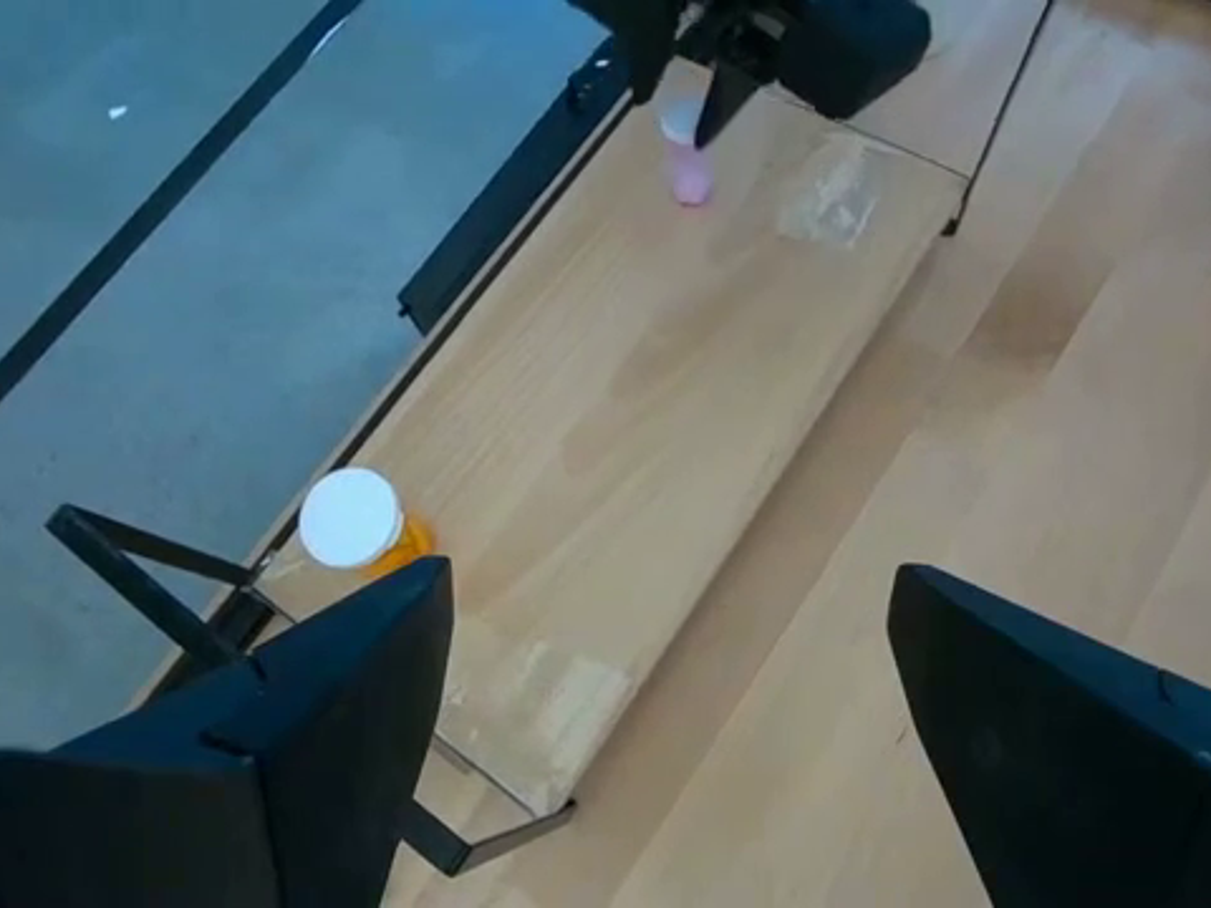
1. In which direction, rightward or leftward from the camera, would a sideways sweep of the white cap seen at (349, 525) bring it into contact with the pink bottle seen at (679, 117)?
rightward
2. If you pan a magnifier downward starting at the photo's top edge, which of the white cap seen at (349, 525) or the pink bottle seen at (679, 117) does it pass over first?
the pink bottle
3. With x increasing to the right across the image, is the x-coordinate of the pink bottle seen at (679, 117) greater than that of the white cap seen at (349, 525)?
yes
